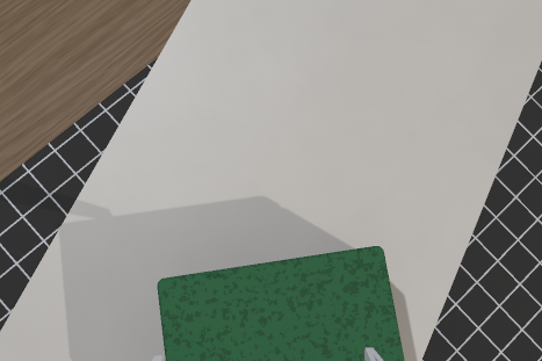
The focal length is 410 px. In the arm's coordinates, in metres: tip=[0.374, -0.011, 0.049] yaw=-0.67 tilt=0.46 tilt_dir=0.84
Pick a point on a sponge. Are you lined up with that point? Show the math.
Sponge: pixel (276, 339)
Spot straight below the gripper: (262, 342)
Offset right in the picture ≈ 0.007 m
Offset up in the picture ≈ 0.001 m
Picture right, in the arm's axes = (cos(yaw), sin(yaw)) = (cos(-0.67), sin(-0.67)) = (0.784, -0.621)
Picture up, in the arm's axes = (-sin(yaw), cos(yaw)) = (0.621, 0.784)
Move = offset right × picture right + offset up × picture up = 0.007 × (0.784, -0.621) + 0.001 × (0.621, 0.784) = (0.006, -0.004) m
Target = tip + move = (0.374, -0.011) + (0.006, -0.004) = (0.380, -0.015) m
Distance to move = √(0.006² + (-0.004)²) = 0.007 m
Lined up (within 0.02 m)? 0.007 < 0.02, so yes
